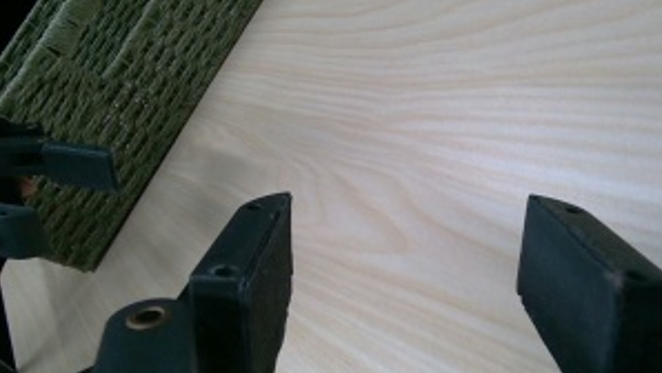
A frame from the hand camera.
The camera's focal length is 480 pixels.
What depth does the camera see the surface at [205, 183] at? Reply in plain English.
The surface at [205, 183] appears at a camera distance of 0.355 m.

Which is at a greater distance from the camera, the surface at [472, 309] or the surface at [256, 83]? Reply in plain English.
Between the surface at [472, 309] and the surface at [256, 83], the object deeper in the scene is the surface at [256, 83].

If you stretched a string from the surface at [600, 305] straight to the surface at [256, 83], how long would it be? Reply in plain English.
The distance of the surface at [600, 305] from the surface at [256, 83] is about 0.333 m.

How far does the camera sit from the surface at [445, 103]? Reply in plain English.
The scene depth at the surface at [445, 103] is 0.226 m.

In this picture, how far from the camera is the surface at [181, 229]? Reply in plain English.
The scene depth at the surface at [181, 229] is 0.349 m.

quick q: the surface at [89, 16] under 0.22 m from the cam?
No

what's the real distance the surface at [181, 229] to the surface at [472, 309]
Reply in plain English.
In the real scene, the surface at [181, 229] and the surface at [472, 309] are separated by 0.239 m, point to point.

